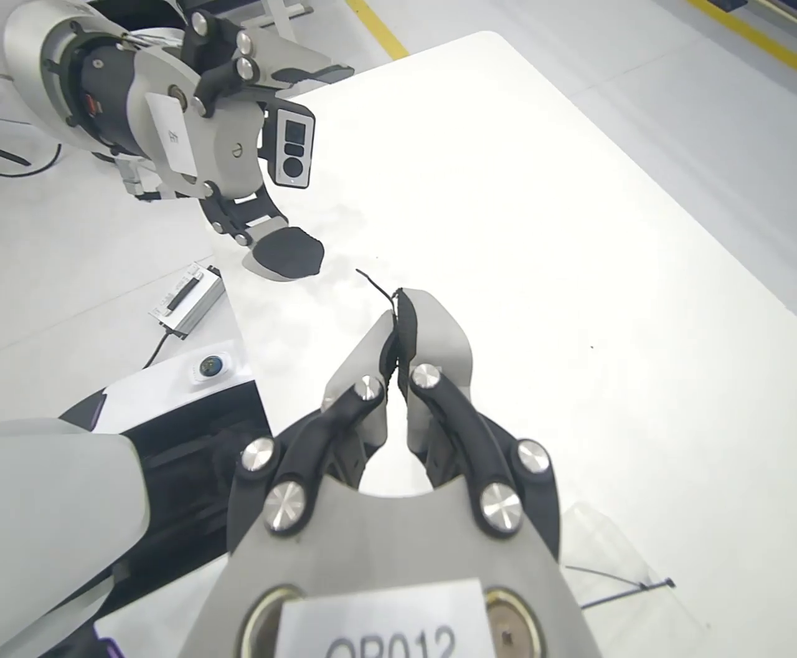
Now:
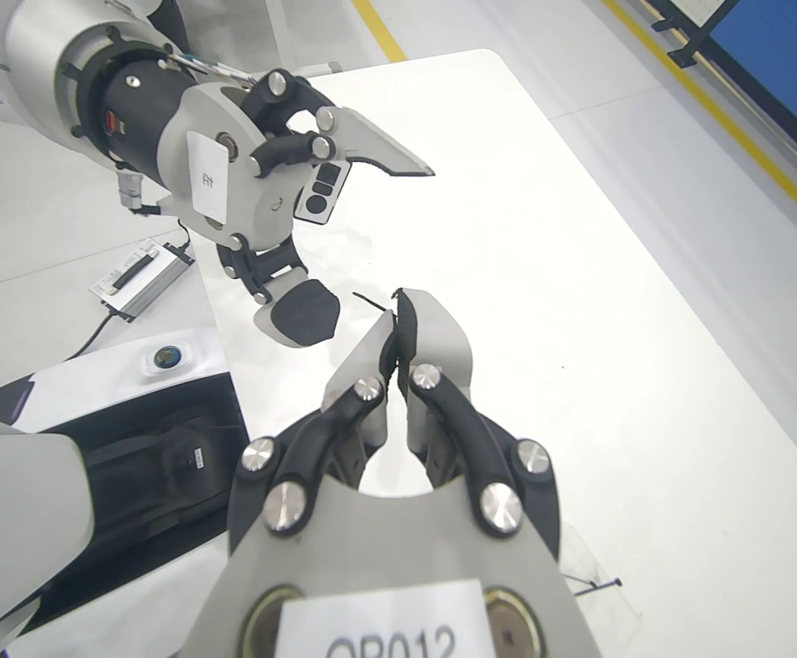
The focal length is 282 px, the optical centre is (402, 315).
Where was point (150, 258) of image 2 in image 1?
[197, 280]
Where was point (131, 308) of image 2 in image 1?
[183, 327]
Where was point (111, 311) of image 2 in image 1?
[167, 331]
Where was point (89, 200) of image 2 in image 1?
[144, 235]
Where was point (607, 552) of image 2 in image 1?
[656, 550]
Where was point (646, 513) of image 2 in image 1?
[702, 506]
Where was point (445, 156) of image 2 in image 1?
[448, 143]
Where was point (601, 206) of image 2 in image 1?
[625, 171]
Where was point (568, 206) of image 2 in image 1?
[586, 176]
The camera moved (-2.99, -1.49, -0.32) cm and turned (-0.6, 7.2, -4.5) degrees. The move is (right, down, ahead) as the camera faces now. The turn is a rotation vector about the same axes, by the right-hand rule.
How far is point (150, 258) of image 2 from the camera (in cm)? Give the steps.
Same point in image 1: (197, 280)
Lens distortion: small
Without the rotation = (197, 280) rotated by (0.6, -7.2, 4.5) degrees = (141, 254)
Parallax in x = 141 - 150 = -9 px, too small to triangulate
Estimated depth: about 95.7 cm
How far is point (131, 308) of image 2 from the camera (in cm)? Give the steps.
Same point in image 1: (183, 327)
Lens distortion: too large to triangulate
Estimated depth: about 92.1 cm
